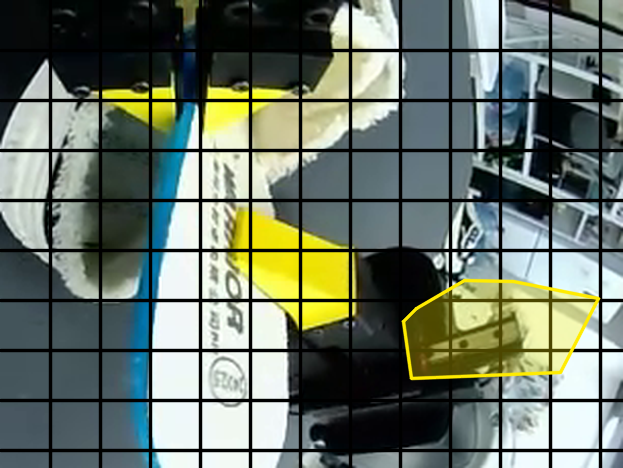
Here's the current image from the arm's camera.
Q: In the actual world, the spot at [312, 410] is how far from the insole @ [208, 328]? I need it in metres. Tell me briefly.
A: Estimated: 0.103 m.
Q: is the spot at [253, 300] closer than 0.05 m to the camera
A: nope
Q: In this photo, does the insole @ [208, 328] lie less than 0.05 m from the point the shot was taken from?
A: nope
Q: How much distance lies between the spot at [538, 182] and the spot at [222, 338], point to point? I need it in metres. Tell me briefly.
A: I'd say 3.752 m.
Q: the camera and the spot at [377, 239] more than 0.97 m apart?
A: nope
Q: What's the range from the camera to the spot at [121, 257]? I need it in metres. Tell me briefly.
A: 0.126 m, roughly.
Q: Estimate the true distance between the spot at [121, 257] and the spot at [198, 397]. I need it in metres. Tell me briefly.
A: Best guess: 0.062 m.
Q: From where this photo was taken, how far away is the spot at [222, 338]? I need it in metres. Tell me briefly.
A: I'd estimate 0.098 m.
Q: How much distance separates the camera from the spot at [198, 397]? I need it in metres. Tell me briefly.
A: It's 0.085 m away.
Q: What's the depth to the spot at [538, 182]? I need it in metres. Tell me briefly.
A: Estimated at 3.255 m.
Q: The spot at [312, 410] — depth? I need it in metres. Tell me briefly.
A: 0.177 m, roughly.
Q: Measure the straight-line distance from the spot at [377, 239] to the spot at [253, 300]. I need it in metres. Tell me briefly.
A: Somewhere around 0.345 m.
